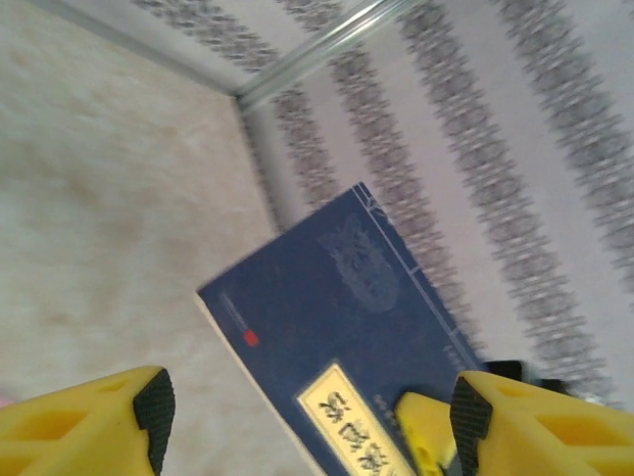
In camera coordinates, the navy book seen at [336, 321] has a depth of 0.230 meters.
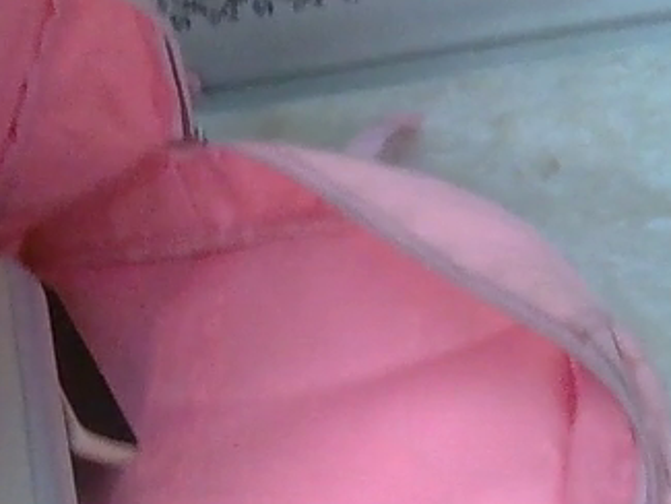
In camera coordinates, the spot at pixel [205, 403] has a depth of 0.372 meters.
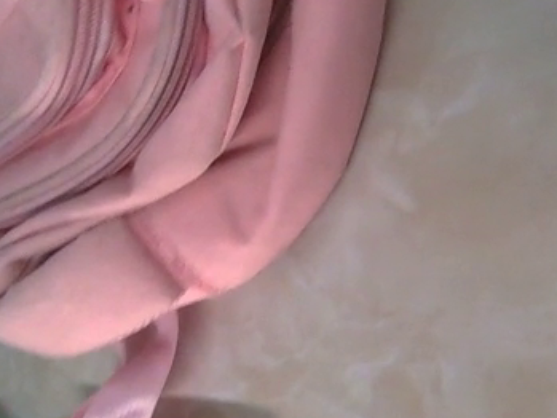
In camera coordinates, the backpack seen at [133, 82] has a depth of 0.201 meters.
